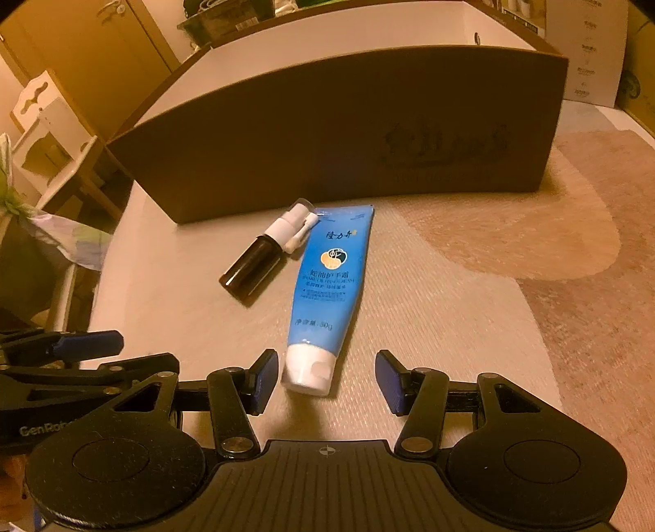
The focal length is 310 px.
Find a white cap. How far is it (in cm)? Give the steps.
Position in the image: (308, 370)
Edges: (303, 393), (313, 345)
Size in the image = √((313 − 303)² + (393 − 345)²) = 49 px
True size ≈ 2.7 cm
Distance = focal length × true size ÷ size in the image = 310 × 2.7 ÷ 49 = 17.1 cm
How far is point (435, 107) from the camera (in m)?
0.15
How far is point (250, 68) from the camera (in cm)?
34.0
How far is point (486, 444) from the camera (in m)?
0.05
